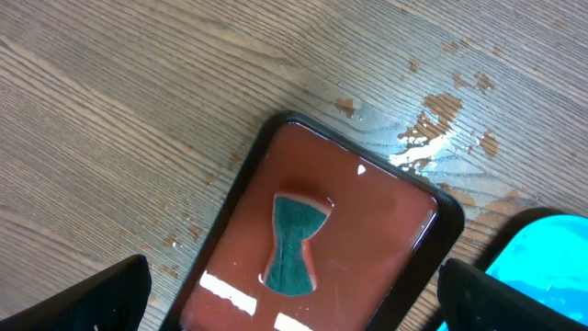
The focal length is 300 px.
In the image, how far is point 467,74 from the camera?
267 mm

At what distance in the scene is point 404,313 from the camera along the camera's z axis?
258 millimetres

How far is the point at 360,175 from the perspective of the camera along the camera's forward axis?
28.2 cm

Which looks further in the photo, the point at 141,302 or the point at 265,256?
the point at 265,256

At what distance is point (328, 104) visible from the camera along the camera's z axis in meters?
0.281

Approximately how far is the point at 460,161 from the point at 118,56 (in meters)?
0.346

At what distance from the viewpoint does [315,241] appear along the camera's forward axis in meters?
0.295

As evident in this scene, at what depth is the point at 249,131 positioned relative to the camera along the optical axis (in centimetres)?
29.0

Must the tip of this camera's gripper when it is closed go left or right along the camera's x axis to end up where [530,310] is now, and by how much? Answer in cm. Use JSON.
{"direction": "right", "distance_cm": 5.0}

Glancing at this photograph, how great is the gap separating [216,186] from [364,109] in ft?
0.533

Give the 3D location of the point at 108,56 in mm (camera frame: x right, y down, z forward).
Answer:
(-186, -109, 294)

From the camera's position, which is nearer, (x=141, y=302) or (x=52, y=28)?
(x=141, y=302)

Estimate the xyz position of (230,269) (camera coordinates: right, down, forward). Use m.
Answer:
(-0.067, 0.106, 0.305)

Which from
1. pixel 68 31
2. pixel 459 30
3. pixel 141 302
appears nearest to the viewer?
pixel 141 302

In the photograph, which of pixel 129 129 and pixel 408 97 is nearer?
pixel 408 97

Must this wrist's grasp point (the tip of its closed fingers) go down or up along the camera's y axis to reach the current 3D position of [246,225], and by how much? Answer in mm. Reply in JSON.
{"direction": "down", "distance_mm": 25}

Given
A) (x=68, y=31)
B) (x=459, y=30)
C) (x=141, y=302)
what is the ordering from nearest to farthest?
(x=141, y=302) → (x=459, y=30) → (x=68, y=31)

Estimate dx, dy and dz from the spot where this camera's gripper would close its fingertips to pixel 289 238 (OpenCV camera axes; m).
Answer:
(-0.004, 0.032, 0.175)

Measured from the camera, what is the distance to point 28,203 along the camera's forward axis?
0.321 metres

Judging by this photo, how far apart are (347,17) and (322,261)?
0.233 metres

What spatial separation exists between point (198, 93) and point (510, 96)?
28.9 cm

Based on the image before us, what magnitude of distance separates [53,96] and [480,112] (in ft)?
1.378

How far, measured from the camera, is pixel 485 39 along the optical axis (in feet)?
0.861

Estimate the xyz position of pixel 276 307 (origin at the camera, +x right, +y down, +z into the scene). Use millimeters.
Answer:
(-20, 146, 308)

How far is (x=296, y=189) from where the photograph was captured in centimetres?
28.9

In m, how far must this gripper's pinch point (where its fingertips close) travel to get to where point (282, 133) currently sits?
0.198

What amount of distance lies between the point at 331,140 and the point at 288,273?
0.129m
